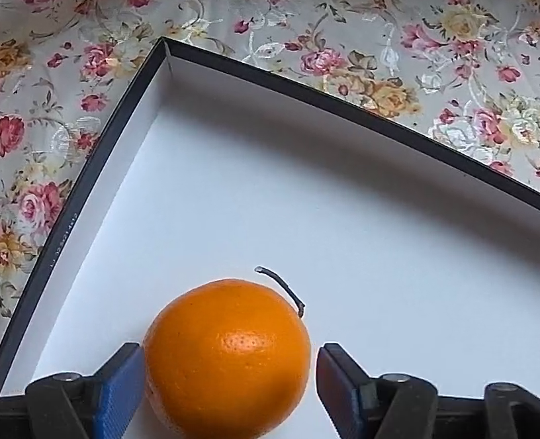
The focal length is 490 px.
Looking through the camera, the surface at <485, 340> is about 23 cm away.
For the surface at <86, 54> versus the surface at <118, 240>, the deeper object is the surface at <86, 54>.
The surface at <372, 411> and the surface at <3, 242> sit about 21 cm from each other.
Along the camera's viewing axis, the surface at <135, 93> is 22 cm out.
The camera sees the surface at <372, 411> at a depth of 10 cm.
